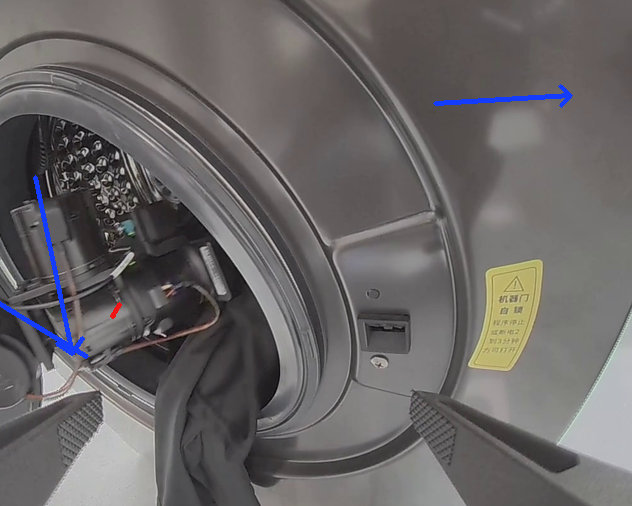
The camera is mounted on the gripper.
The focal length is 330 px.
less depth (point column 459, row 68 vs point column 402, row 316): Point column 459, row 68.
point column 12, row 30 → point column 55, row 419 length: 17.8 cm.
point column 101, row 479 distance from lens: 50.2 cm.
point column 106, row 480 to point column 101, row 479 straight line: 1.3 cm.
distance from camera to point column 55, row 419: 6.3 cm.
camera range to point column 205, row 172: 11.8 cm.
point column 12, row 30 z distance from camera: 9.7 cm.
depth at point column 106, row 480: 50.0 cm.
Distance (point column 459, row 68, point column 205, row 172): 9.2 cm.
